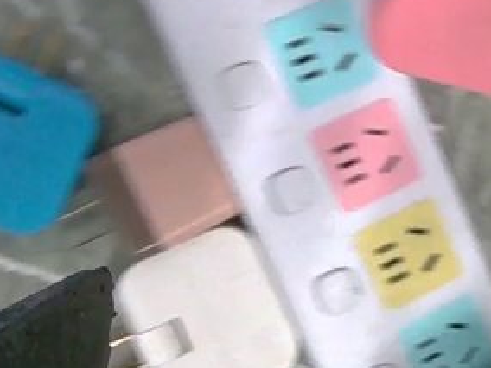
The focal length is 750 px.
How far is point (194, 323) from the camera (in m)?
0.28
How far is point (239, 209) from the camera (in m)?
0.28
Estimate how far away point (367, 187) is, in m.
0.28
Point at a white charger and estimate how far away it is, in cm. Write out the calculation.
Location: (197, 299)
Endpoints: (138, 355), (274, 287)
Span in pixels = sqrt((274 - 138)^2 + (355 - 287)^2) = 152 px
Physical span ≈ 5.7 cm
Distance = focal length * physical span / span in pixels = 750 * 5.7 / 152 = 28.1 cm
